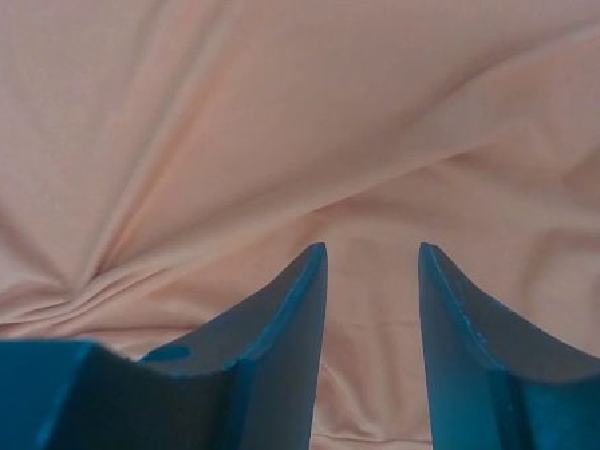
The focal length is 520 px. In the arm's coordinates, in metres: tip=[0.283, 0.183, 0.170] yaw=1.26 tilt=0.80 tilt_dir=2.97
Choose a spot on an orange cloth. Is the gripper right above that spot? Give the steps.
Orange cloth: pixel (208, 74)
Going straight down, the gripper lands at: (410, 206)
Offset right in the picture ≈ -0.123 m
Offset up in the picture ≈ 0.079 m
Picture right, in the arm's axes = (cos(yaw), sin(yaw)) = (cos(1.26), sin(1.26)) = (0.306, 0.952)
Picture up, in the arm's axes = (-sin(yaw), cos(yaw)) = (-0.952, 0.306)
Move = offset right × picture right + offset up × picture up = -0.123 × (0.306, 0.952) + 0.079 × (-0.952, 0.306) = (-0.113, -0.093) m
Goal = tip + move = (0.283, 0.183) + (-0.113, -0.093) = (0.170, 0.090) m
Distance to move = √((-0.113)² + (-0.093)²) = 0.146 m
Lined up (within 0.02 m)? 0.146 ≥ 0.02, so no
